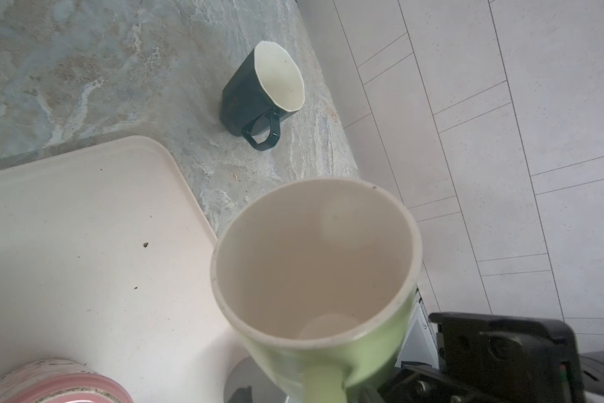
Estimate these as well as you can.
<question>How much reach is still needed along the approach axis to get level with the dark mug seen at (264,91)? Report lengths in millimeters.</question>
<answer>315 millimeters</answer>
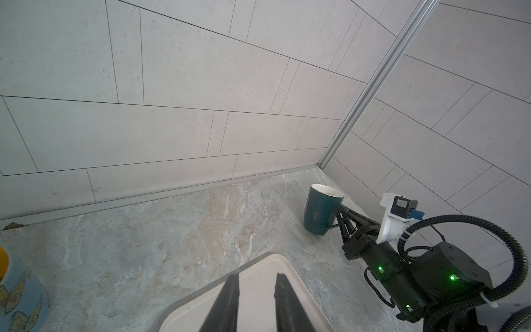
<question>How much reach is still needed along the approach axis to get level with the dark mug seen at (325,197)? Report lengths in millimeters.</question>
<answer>319 millimeters</answer>
